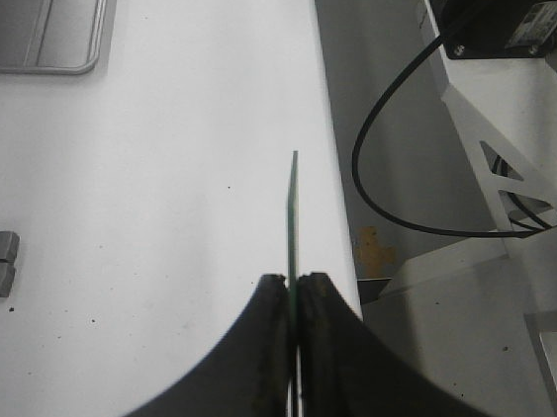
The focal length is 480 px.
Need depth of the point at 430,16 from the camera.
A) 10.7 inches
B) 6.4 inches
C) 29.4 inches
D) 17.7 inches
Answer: D) 17.7 inches
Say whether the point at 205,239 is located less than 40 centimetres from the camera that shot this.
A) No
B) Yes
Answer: B) Yes
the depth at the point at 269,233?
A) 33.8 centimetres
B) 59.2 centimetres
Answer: A) 33.8 centimetres
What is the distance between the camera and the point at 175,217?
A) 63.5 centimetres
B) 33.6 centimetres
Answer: B) 33.6 centimetres
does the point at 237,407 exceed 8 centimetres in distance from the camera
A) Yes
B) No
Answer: B) No
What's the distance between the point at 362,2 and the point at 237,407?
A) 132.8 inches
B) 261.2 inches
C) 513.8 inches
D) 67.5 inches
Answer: D) 67.5 inches
